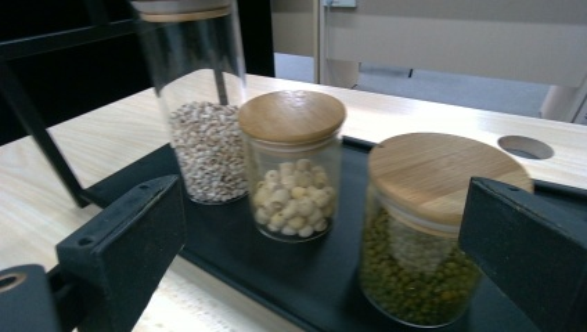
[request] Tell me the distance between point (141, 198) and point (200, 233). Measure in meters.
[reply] 0.171 meters.
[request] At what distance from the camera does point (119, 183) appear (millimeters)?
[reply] 293 millimeters.
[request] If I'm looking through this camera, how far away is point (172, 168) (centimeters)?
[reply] 31.6 centimeters.
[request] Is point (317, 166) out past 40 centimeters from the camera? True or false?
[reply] False.
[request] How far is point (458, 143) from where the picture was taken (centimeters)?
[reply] 16.3 centimeters.
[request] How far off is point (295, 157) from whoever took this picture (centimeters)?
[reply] 18.0 centimeters.
